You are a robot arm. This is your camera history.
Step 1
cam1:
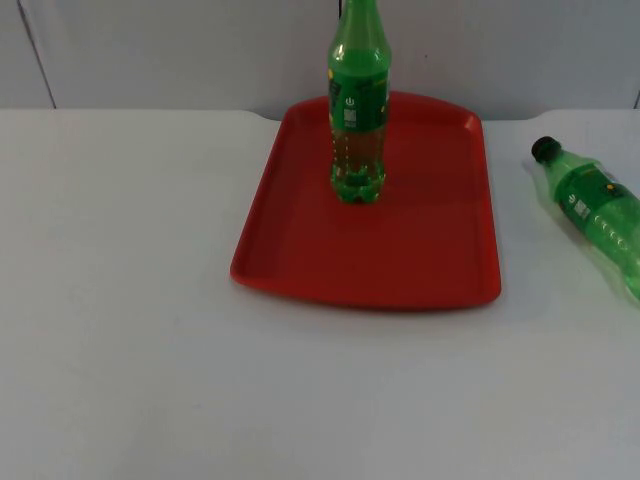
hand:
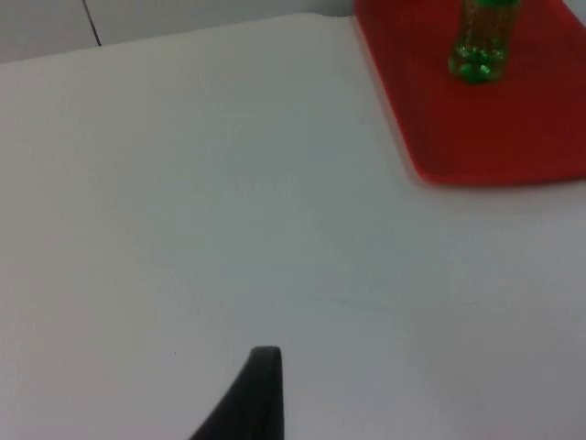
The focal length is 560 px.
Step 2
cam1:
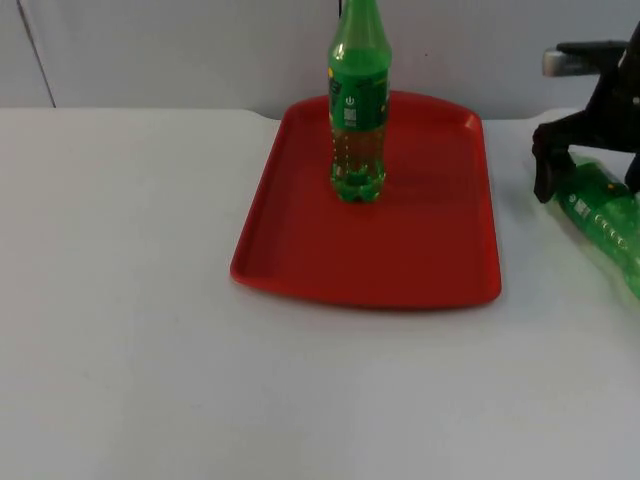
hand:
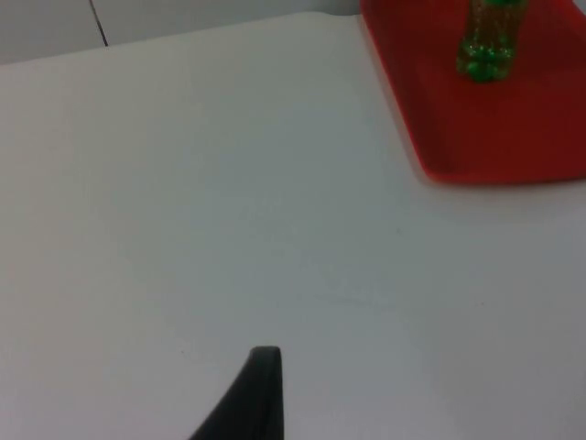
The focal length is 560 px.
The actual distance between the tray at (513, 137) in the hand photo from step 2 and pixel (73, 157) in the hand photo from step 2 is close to 17.4 in.
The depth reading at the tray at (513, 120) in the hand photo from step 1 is 22.8 in.
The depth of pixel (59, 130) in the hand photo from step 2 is 23.8 in.
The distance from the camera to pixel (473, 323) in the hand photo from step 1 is 17.2 in.
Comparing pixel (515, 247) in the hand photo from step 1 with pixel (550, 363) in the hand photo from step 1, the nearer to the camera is pixel (550, 363) in the hand photo from step 1.
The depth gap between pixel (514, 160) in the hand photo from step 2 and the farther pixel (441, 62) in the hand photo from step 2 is 4.2 in.
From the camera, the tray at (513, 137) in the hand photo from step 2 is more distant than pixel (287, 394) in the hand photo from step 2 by 6.1 in.
